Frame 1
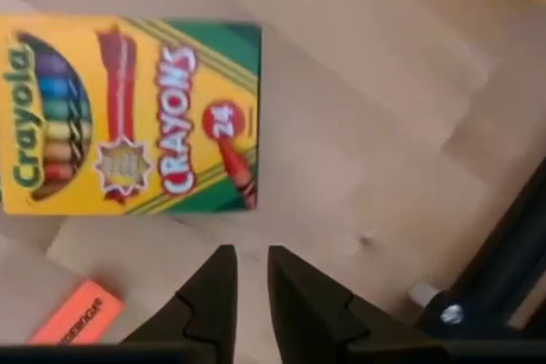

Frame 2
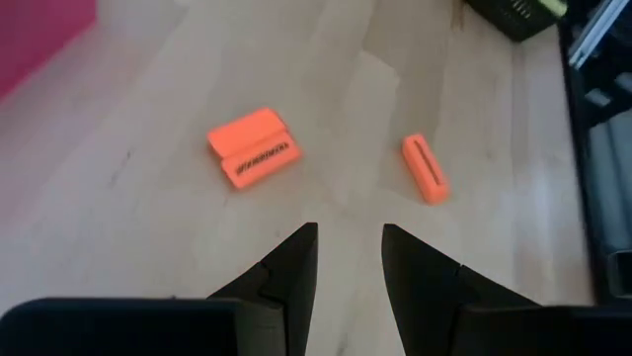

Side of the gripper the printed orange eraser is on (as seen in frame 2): right
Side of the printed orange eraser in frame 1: left.
